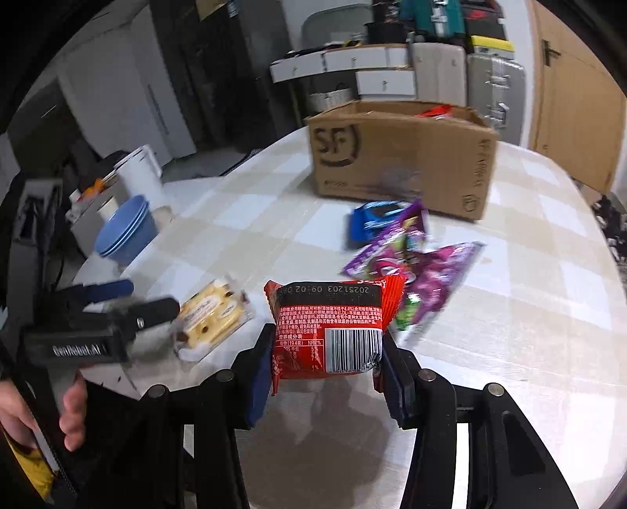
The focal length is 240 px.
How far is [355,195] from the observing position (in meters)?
0.289

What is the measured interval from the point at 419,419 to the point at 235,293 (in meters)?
0.192

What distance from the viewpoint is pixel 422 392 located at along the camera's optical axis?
0.223 ft

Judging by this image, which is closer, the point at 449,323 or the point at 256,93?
the point at 449,323

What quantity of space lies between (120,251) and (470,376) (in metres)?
0.647

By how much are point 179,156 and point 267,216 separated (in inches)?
128.59

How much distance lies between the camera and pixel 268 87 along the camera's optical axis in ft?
4.706

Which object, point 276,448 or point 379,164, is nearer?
point 276,448

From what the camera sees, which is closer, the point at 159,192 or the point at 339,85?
the point at 159,192

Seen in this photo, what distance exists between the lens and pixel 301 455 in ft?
0.425

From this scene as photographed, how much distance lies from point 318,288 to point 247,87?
2131mm

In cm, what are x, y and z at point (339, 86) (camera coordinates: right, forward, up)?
(10.9, 136.2, 133.8)

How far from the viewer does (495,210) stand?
0.806ft

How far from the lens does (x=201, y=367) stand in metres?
0.186

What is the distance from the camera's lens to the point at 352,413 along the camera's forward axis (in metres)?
0.145

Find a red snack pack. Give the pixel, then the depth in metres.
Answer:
[329, 329], 0.104 metres

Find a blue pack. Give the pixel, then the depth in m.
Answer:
(371, 221), 0.233 m

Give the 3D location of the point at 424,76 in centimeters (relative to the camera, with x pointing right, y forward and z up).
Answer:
(58.6, 97.3, 114.7)

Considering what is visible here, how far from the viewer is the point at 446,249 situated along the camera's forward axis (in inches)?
6.51

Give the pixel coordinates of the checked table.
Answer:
[510, 333]
